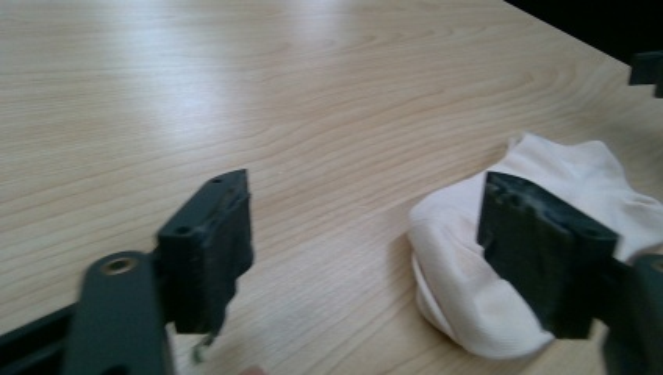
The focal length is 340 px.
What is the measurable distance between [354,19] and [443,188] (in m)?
0.230

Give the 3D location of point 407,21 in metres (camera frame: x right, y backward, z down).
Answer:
(0.083, -0.370, -0.183)

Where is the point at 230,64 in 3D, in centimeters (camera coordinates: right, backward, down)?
(-7.0, -23.5, -8.5)

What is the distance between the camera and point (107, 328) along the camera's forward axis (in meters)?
0.049

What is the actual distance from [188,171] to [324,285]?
85mm

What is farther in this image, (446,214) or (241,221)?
(446,214)

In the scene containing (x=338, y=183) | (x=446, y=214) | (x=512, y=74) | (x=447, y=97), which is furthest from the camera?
(x=512, y=74)

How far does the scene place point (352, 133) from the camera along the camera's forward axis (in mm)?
211

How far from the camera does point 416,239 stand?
150 millimetres

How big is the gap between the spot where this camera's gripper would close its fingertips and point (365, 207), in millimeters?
58

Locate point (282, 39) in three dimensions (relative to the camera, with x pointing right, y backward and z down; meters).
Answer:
(-0.041, -0.277, -0.121)

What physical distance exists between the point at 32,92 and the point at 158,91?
0.060m

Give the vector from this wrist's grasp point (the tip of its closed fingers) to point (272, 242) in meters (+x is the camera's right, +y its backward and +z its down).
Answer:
(-0.035, -0.033, 0.016)

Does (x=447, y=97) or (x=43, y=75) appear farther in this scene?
(x=447, y=97)

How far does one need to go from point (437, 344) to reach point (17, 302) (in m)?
0.147

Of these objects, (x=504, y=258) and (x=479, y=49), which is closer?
(x=504, y=258)

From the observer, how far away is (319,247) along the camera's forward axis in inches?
5.87

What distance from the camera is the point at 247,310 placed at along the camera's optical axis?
0.124 m

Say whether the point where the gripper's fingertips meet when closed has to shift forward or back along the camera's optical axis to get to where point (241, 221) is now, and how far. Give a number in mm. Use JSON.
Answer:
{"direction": "back", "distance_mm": 28}

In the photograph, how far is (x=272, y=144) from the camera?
0.619 ft

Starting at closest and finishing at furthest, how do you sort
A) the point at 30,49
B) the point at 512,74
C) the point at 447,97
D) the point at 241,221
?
1. the point at 241,221
2. the point at 30,49
3. the point at 447,97
4. the point at 512,74

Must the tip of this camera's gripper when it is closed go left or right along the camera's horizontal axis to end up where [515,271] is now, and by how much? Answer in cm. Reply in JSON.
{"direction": "right", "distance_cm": 3.7}

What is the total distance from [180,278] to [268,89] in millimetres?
179

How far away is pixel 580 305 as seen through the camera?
0.230 ft

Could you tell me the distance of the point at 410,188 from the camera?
0.616ft

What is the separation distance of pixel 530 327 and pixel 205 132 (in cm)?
17.1

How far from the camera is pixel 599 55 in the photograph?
0.438 meters
